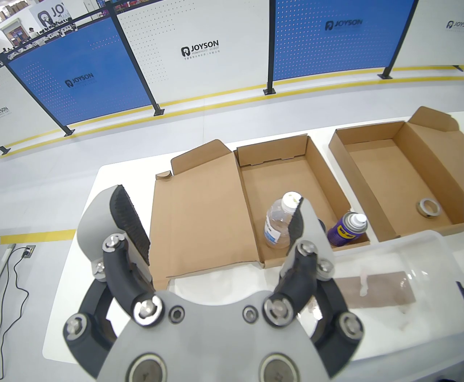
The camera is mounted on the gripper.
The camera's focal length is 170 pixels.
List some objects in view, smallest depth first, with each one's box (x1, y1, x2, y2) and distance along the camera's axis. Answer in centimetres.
- clear plastic bottle: [264, 191, 301, 249], 29.7 cm
- purple spray can: [327, 212, 368, 247], 30.6 cm
- open cardboard box: [149, 135, 350, 289], 43.2 cm
- blue partition panel: [274, 0, 414, 80], 171.3 cm
- white partition panel: [118, 0, 269, 102], 178.6 cm
- blue partition panel: [10, 18, 150, 125], 189.5 cm

